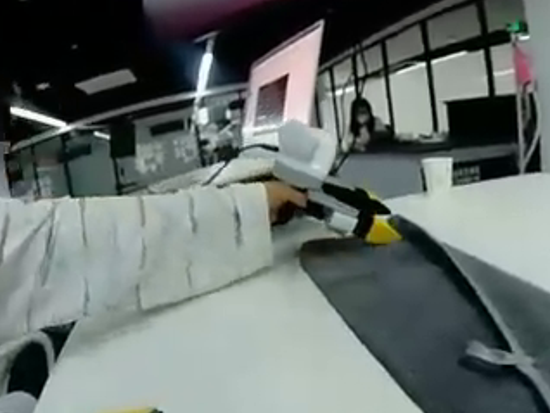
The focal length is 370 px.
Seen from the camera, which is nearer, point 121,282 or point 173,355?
point 173,355

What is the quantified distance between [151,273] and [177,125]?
5.834 meters

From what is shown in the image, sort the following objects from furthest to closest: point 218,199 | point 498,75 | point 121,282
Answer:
point 498,75 > point 218,199 > point 121,282

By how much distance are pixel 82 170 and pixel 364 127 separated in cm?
456.7

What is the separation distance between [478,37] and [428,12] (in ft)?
2.581

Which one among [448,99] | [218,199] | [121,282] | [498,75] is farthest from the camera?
[448,99]

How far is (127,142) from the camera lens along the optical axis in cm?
397.2

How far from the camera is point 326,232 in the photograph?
0.629m

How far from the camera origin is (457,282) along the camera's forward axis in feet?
1.020

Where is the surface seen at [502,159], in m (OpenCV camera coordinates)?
(1.724, -0.412, 2.430)

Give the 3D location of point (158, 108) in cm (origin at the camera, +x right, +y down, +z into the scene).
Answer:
(-200.6, -166.4, 581.4)

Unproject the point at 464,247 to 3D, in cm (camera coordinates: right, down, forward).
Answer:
(24.6, 5.1, 43.1)

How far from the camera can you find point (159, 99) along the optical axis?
581.3 centimetres

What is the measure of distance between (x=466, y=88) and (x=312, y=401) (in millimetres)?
4339

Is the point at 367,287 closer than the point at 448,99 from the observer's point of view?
Yes

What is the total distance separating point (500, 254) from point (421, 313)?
191 millimetres

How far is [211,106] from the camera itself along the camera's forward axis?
5.983m

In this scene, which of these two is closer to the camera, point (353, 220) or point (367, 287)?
point (367, 287)

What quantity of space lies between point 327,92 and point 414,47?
228.7cm

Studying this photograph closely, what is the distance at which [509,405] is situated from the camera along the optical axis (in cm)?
14.7

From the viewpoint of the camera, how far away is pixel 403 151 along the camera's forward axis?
2.561m

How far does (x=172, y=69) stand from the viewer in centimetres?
549.8

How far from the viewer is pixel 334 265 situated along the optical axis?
43.9cm
